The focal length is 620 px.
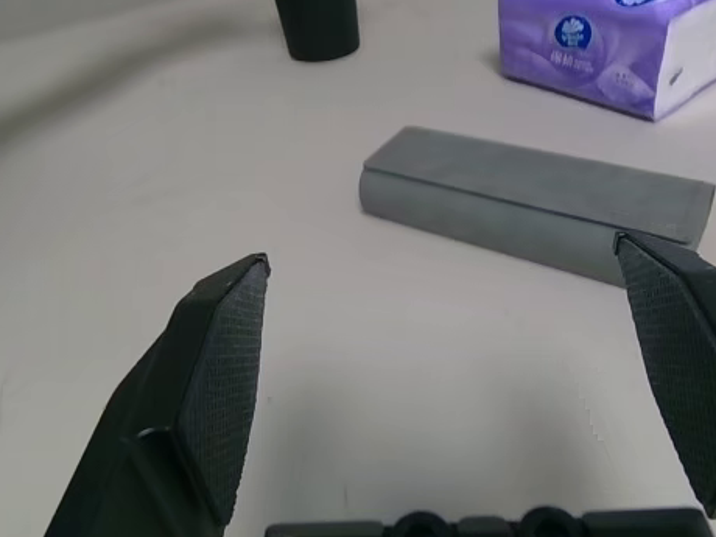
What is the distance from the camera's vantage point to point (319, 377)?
9.12 inches

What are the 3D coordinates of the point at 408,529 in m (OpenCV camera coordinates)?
(0.005, 0.027, 0.064)

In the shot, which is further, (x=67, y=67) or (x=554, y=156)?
(x=67, y=67)

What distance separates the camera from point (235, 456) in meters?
0.10

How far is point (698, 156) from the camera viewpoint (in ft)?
1.02

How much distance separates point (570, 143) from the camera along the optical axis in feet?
1.12

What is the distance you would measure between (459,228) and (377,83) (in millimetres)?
205

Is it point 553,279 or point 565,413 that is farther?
point 553,279

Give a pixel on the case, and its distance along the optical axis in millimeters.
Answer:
(537, 200), 249 millimeters

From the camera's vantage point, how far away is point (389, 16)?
56.8cm

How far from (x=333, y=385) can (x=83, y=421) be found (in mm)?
93

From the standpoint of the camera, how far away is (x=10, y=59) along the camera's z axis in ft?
2.00

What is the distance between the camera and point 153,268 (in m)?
0.30

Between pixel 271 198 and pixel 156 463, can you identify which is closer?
pixel 156 463

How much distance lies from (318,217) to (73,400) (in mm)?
139

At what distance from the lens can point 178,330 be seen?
100 mm

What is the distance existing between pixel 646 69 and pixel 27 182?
0.38m

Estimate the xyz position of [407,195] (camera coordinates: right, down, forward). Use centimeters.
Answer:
(2.4, -3.5, 29.0)
